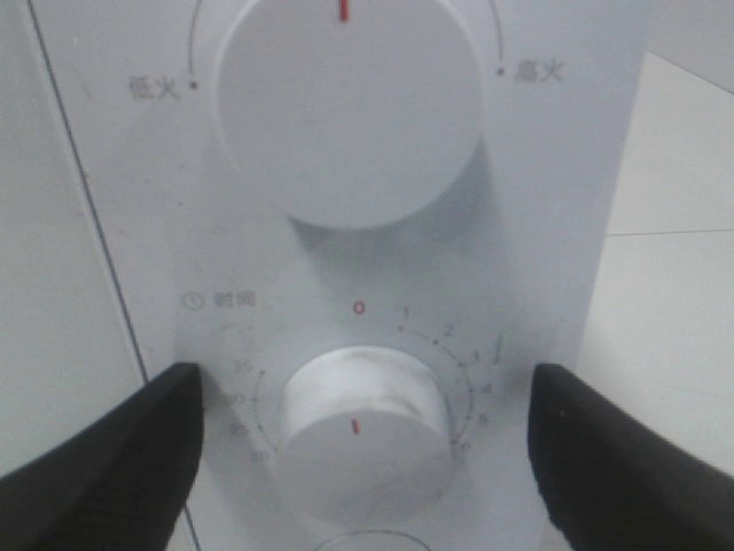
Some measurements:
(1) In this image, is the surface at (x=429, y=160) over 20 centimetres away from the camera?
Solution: nope
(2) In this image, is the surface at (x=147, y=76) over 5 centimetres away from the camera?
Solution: yep
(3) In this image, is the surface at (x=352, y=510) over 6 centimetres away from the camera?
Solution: yep
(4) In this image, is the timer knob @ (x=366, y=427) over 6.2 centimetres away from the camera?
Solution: yep
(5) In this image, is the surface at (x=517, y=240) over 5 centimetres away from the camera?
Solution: yep
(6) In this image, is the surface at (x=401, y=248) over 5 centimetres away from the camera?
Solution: yep
